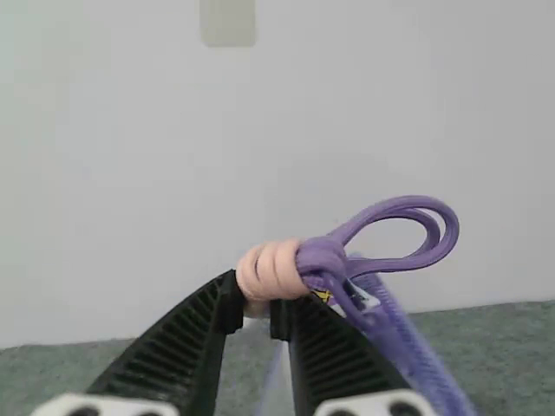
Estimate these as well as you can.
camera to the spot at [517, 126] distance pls It's 0.448 meters away.
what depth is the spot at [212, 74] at Roughly 0.425 meters from the viewpoint.
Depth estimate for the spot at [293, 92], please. It's 0.434 meters away.
